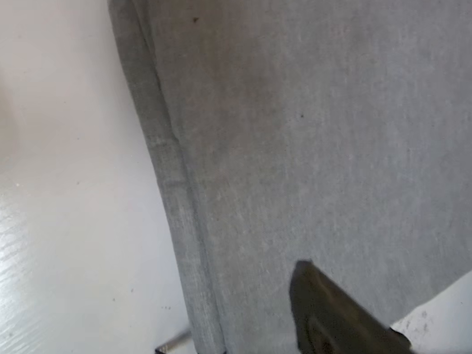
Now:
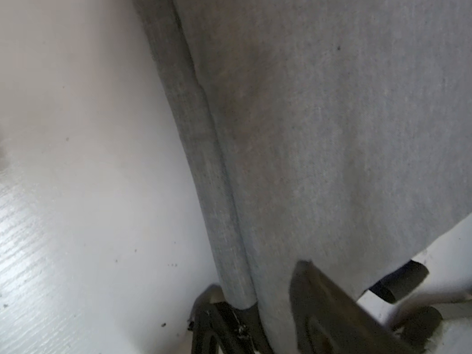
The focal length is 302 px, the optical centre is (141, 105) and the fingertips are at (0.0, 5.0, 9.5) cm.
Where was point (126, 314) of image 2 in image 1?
out of view
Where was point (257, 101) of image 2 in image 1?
[226, 156]
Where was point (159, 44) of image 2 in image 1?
[142, 101]
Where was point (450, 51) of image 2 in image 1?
[412, 125]
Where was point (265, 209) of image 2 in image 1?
[233, 257]
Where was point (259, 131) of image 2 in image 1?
[228, 183]
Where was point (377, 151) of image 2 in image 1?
[346, 213]
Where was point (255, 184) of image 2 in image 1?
[224, 232]
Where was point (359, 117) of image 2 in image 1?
[325, 179]
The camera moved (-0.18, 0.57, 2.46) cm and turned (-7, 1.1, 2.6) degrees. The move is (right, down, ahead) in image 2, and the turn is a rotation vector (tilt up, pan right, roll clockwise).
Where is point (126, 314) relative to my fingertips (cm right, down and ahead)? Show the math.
In image 1: out of view, so can't triangulate
Depth ~ 17.4 cm
Right of the camera ~ -0.9 cm
Down from the camera ~ 11.2 cm
From the fingertips = (right, down, depth) - fingertips = (-0.9, 11.2, 17.4) - (0.0, 5.0, 9.5) = (-0.9, 6.2, 7.9) cm
Between the fingers? no
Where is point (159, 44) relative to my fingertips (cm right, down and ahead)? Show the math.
In image 1: (142, 101)
Lens distortion: small, but non-square pixels can throw off triangulation
Depth ~ 12.6 cm
Right of the camera ~ 0.8 cm
Down from the camera ~ -2.4 cm
From the fingertips = (right, down, depth) - fingertips = (0.8, -2.4, 12.6) - (0.0, 5.0, 9.5) = (0.8, -7.4, 3.1) cm
Between the fingers? no
